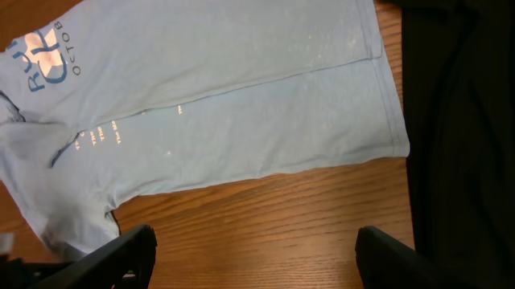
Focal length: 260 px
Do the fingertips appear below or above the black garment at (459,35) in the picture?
Below.
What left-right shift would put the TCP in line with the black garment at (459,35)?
Right 18.6 cm.
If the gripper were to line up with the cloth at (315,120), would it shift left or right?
Right.
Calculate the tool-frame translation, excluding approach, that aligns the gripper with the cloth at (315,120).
Right 6.9 cm, down 3.0 cm.
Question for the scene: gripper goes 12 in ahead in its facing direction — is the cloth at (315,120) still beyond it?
No.
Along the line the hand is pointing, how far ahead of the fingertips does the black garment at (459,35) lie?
18.6 cm.
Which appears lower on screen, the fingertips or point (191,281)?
Point (191,281).
